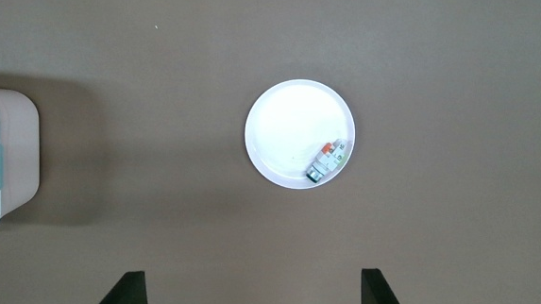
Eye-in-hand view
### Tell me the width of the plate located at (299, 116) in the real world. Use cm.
approx. 18.5 centimetres

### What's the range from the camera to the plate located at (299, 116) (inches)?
approx. 24.4 inches

